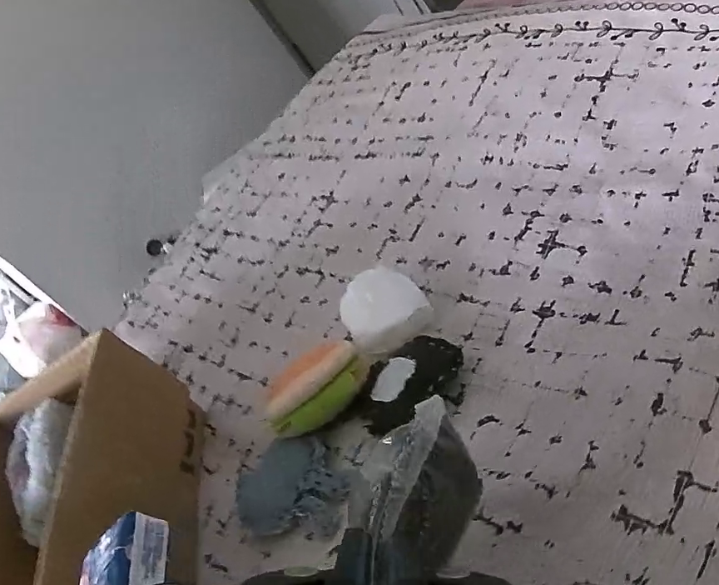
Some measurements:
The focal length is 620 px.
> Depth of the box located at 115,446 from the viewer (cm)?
31.1 centimeters
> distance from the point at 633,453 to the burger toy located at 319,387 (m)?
0.154 meters
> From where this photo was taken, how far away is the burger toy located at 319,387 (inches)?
12.0 inches
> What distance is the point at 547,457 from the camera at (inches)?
9.4 inches
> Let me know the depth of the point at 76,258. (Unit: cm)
137.8 centimeters
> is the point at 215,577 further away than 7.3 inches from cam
Yes
